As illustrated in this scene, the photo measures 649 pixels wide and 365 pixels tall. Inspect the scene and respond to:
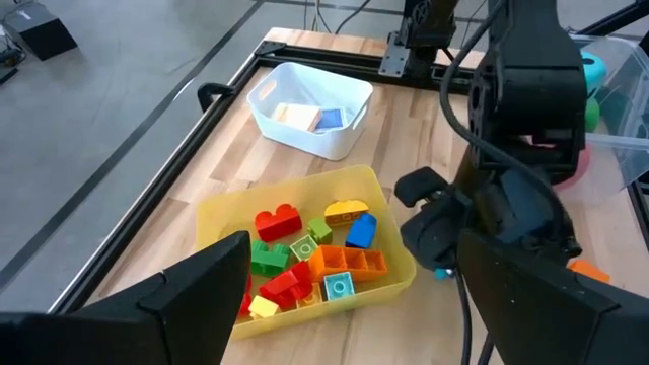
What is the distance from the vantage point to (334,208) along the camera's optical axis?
48.3 cm

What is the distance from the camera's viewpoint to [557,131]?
9.90 inches

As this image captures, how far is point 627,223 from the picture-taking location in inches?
19.05

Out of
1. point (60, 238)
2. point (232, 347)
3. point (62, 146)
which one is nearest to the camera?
point (232, 347)

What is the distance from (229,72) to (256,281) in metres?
2.217

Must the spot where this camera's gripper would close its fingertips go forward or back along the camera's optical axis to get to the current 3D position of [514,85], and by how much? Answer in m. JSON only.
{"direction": "forward", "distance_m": 0.125}

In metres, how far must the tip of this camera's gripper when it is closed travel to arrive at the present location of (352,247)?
0.347

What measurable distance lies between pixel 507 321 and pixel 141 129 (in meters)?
2.310

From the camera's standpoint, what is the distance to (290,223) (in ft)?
1.559

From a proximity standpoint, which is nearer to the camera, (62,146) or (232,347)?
(232,347)

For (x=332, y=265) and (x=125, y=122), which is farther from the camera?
(x=125, y=122)

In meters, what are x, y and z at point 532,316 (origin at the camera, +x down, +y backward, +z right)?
(0.030, -0.074, 0.047)

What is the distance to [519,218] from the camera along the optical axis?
0.768 ft

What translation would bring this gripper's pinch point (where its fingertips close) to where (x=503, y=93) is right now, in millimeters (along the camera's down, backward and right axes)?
(-86, -127, 118)

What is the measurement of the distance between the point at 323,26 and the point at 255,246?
2707 millimetres

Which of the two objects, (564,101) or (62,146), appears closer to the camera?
(564,101)

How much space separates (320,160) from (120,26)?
10.515ft

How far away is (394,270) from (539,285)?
1.233 ft

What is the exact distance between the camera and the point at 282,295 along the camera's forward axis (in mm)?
402

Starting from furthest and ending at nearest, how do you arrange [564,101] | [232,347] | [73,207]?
1. [73,207]
2. [232,347]
3. [564,101]

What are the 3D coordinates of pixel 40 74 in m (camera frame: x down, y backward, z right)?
(-0.836, -2.445, -2.164)

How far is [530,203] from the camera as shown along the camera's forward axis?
0.772 ft

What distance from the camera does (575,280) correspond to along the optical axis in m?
0.070

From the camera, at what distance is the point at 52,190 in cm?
175.7

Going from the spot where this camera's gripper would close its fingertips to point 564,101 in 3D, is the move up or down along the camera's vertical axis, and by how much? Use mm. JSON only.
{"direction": "up", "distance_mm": 80}

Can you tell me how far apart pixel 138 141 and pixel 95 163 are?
25.5 cm

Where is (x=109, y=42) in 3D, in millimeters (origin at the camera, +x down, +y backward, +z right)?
(-1194, -2700, -1817)
